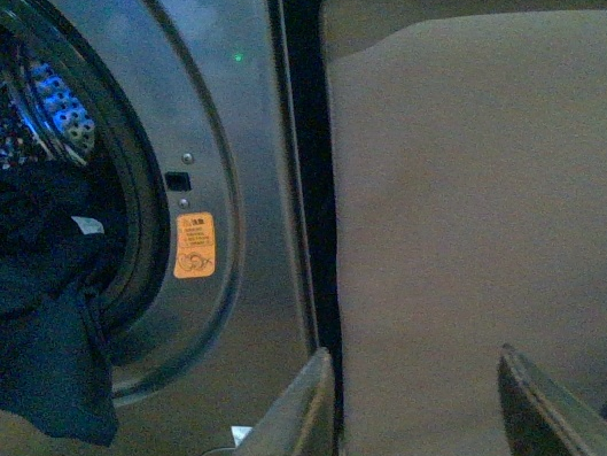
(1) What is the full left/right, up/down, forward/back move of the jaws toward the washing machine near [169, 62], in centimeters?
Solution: 13.8cm left, 3.0cm up, 24.3cm forward.
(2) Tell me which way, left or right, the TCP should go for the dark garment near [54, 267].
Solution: Left.
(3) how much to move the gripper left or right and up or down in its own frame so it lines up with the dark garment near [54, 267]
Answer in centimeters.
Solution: 28.5cm left, 14.0cm down.
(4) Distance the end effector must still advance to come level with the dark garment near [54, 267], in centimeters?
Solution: 26.4cm.
